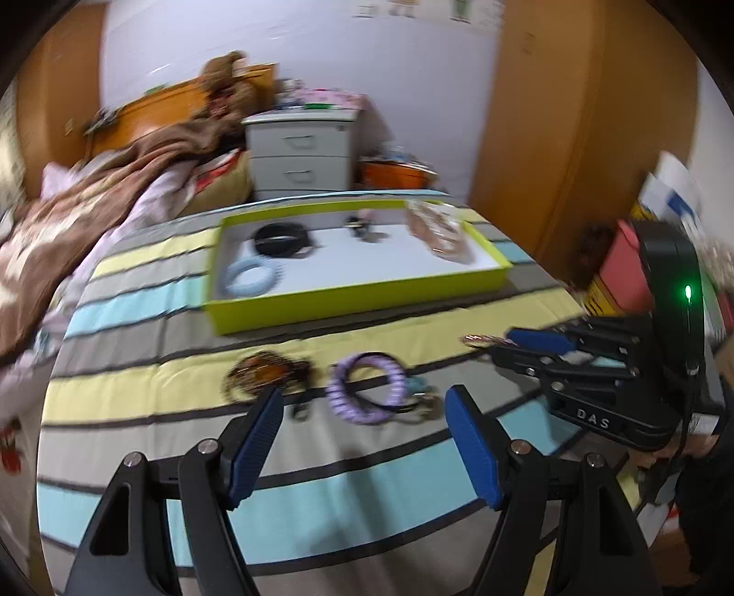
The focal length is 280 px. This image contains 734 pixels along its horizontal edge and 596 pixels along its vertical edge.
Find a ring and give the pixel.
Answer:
(367, 389)

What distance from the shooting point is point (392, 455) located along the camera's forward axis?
0.151 m

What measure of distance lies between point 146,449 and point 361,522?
0.142 m

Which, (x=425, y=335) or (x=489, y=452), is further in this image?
(x=425, y=335)

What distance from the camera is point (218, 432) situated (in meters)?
0.148

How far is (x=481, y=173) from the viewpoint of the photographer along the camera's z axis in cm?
113.7

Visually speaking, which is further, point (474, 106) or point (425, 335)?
point (474, 106)

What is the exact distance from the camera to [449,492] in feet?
0.442

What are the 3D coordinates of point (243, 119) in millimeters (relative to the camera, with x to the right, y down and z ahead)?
(-426, -701, 765)

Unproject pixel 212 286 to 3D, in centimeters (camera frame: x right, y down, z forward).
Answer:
(-12.2, -2.4, 20.6)

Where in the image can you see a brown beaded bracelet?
[263, 371]

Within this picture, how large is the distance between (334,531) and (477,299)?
22.8 centimetres

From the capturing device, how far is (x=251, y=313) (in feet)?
0.634

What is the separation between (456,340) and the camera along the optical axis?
218 millimetres

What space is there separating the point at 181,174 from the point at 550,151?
1.100m

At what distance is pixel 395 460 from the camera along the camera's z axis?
149 millimetres

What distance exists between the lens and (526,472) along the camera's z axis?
61 mm

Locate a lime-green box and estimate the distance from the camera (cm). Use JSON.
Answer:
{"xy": [358, 300], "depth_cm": 21.6}

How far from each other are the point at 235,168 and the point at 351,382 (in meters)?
1.008

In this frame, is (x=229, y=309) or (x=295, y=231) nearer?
(x=229, y=309)
